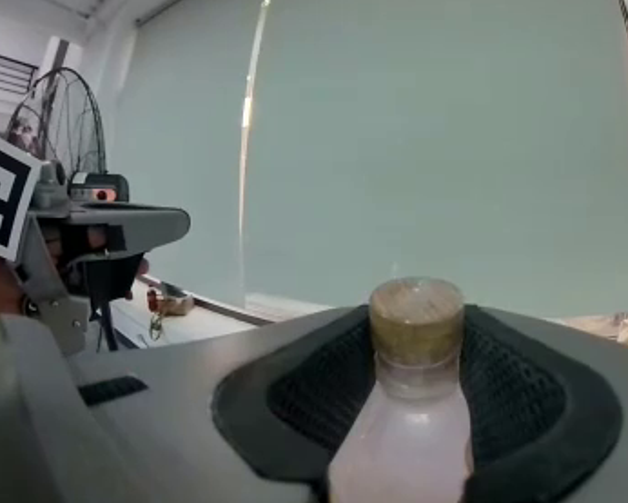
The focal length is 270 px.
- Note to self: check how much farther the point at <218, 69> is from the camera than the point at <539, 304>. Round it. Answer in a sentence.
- Taking the point at <539, 304> as the reference, the point at <218, 69> is farther away by 24 inches.
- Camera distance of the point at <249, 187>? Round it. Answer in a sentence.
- From the viewpoint of this photo, the point at <249, 187> is 53 inches away.
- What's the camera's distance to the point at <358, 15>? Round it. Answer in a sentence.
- From where the picture was taken, the point at <358, 15> is about 35 inches away.
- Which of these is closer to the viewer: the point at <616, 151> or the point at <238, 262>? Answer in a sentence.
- In this photo, of the point at <616, 151> and the point at <238, 262>, the one closer to the camera is the point at <616, 151>.
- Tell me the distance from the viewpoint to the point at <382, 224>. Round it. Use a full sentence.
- The distance from the camera to the point at <382, 224> comes out to 40 inches.
